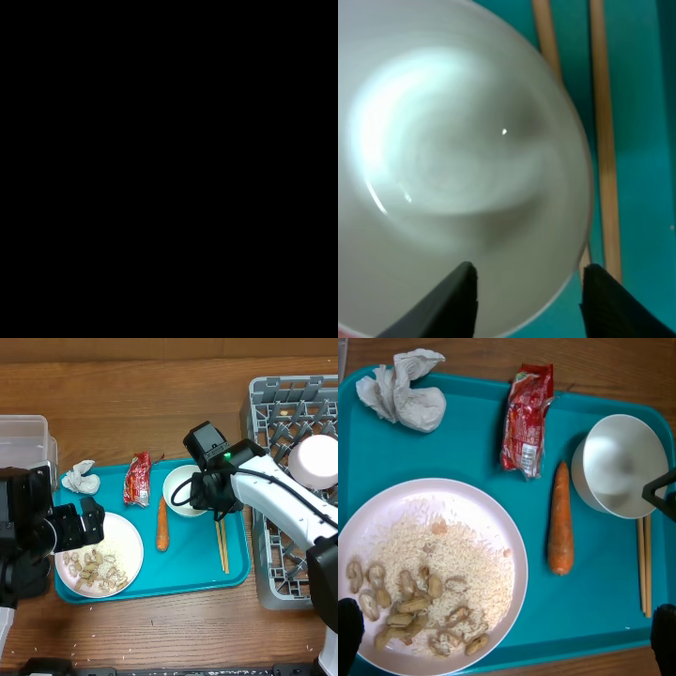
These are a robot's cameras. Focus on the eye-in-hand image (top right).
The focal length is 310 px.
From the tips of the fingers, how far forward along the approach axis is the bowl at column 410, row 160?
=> 52 mm
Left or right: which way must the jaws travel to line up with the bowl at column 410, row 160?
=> left
